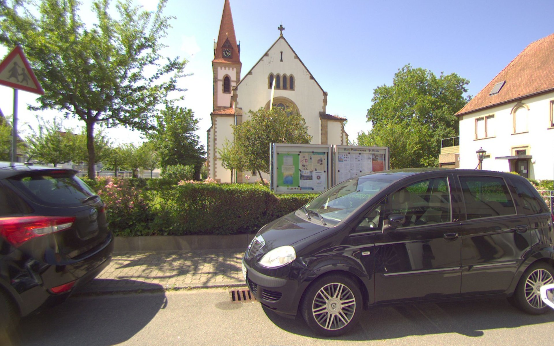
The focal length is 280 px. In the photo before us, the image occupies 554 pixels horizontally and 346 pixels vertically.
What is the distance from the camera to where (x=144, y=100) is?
7.77 m

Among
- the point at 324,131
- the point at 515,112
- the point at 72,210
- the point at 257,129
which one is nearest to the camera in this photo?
the point at 72,210

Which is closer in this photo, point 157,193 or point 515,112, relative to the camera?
point 157,193

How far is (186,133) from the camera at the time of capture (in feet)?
130

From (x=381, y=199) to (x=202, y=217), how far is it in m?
3.86

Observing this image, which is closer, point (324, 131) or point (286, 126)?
point (286, 126)

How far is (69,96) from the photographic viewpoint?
567cm

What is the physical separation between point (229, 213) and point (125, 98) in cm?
360

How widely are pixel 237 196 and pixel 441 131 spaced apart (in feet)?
136

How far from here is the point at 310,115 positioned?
124ft

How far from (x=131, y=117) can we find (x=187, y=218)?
10.2ft

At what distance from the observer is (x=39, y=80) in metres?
5.61

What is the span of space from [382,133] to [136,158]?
26145mm

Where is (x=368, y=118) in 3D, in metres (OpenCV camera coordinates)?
(15.65, -9.57, 49.50)

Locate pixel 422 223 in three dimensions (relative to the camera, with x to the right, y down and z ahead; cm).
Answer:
(181, 59, 358)

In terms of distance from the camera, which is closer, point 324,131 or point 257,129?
point 257,129

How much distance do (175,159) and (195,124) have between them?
7.05m

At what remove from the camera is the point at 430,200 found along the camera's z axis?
3.52 metres

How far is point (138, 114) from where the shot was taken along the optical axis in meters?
6.88

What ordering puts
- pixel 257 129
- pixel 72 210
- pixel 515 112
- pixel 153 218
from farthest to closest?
pixel 515 112 > pixel 257 129 > pixel 153 218 > pixel 72 210

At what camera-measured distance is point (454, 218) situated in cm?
307

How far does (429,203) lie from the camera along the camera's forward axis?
3.49 meters

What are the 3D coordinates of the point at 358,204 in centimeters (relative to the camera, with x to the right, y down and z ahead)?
(81, 28, 289)
